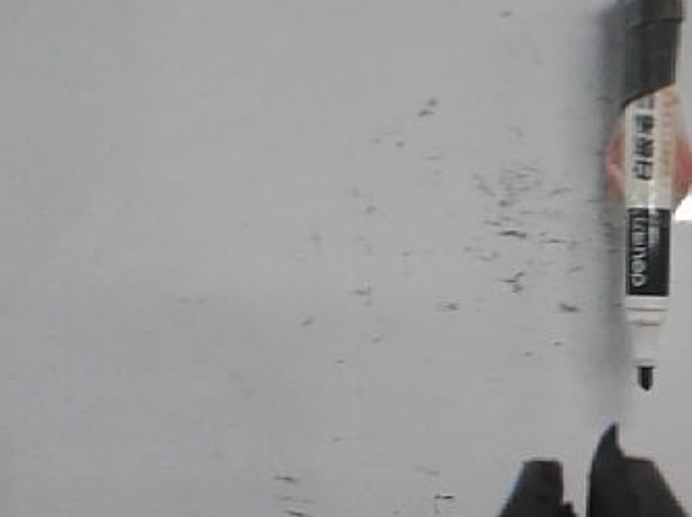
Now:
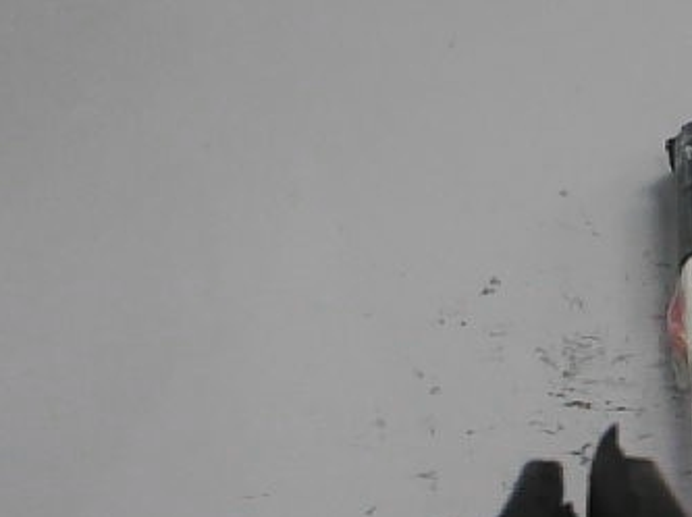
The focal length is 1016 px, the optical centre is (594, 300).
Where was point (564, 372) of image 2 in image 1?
[501, 201]
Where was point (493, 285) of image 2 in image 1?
[431, 107]
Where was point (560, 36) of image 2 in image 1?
out of view
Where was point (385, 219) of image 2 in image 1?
[320, 27]
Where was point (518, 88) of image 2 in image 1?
out of view
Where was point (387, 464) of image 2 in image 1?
[323, 280]
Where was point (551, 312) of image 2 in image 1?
[490, 140]
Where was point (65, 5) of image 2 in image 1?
out of view
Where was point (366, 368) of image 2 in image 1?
[302, 184]
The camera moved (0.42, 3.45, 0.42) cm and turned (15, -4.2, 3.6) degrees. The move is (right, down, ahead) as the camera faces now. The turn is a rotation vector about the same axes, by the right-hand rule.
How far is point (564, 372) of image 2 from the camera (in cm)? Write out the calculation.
In image 1: (501, 201)
Lens distortion: small
Corrected for the turn = (501, 201) rotated by (-15, 4.2, -3.6) degrees = (578, 472)
Disparity in y = 472 − 372 = 100 px
Pixels from centre = 472 − 300 = 172 px
Depth = (focal length × move down − pixels from centre × move ahead) / disparity = (1016 × 3.45 − 172 × 0.42) / 100 = (3505.2 − 72.24) / 100 = 3432.96 / 100 = 34.3 cm
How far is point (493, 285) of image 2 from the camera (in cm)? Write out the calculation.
In image 1: (431, 107)
Lens distortion: small
Corrected for the turn = (431, 107) rotated by (-15, 4.2, -3.6) degrees = (505, 384)
Disparity in y = 384 − 285 = 99 px
Pixels from centre = 384 − 300 = 84 px
Depth = (focal length × move down − pixels from centre × move ahead) / disparity = (1016 × 3.45 − 84 × 0.42) / 99 = (3505.2 − 35.28) / 99 = 3469.92 / 99 = 35.0 cm
